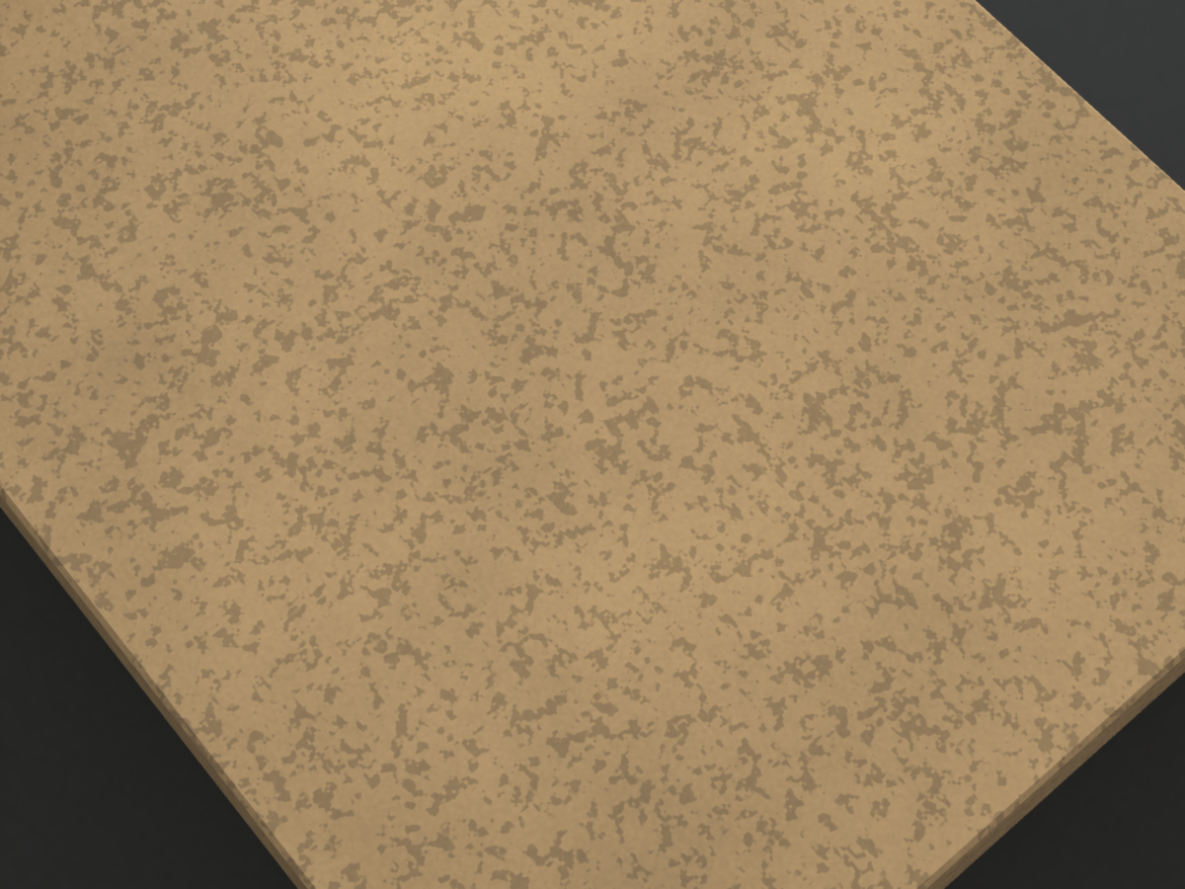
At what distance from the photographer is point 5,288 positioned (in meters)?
0.294

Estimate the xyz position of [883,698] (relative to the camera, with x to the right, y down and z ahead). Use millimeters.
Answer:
(39, 34, 271)

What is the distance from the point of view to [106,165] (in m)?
0.303

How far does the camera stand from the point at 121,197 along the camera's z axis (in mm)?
300

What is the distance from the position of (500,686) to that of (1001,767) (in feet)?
0.223

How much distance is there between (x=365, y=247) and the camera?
0.297m

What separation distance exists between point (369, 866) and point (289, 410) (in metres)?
0.067

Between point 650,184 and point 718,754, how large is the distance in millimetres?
88

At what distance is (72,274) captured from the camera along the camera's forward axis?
29.5 centimetres

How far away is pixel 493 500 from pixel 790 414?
44 mm

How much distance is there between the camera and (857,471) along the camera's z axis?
0.931 ft

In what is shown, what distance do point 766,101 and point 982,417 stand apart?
0.061 metres

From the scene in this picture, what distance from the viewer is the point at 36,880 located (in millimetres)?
311

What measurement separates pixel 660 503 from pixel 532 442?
0.067 feet

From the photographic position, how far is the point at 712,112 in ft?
1.008

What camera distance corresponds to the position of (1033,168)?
0.304m

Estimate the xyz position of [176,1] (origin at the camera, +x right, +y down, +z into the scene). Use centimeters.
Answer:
(-6.5, -7.0, 31.4)

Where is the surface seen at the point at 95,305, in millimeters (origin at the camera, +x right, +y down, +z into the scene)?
(-73, -20, 293)
